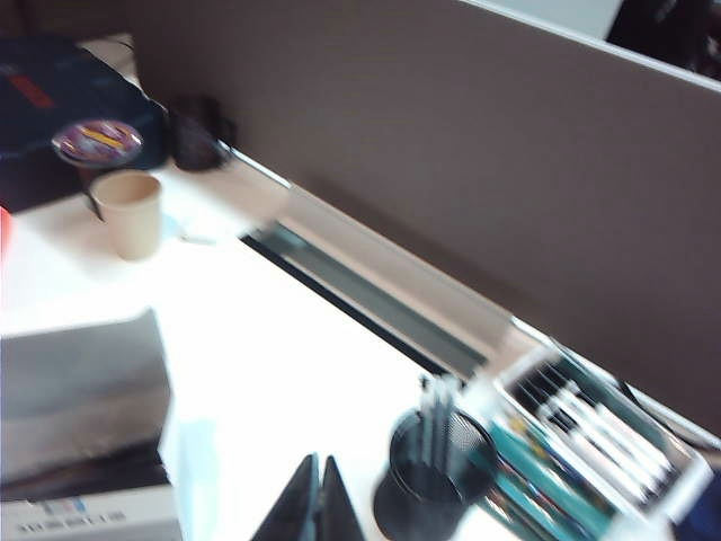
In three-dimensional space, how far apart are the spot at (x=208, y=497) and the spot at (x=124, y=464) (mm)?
The straight-line distance between the spot at (x=208, y=497) and the spot at (x=124, y=464) is 174 millimeters.

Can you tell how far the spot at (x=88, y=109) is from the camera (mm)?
The estimated depth of the spot at (x=88, y=109) from the camera is 735 millimeters.

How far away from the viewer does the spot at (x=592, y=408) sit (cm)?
From the lens, the spot at (x=592, y=408) is about 49.4 centimeters away.

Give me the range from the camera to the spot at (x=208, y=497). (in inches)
Looking through the camera, the spot at (x=208, y=497) is about 17.8 inches away.

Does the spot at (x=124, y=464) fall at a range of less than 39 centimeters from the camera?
yes

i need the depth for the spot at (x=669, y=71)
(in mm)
The spot at (x=669, y=71) sits 411 millimeters from the camera.

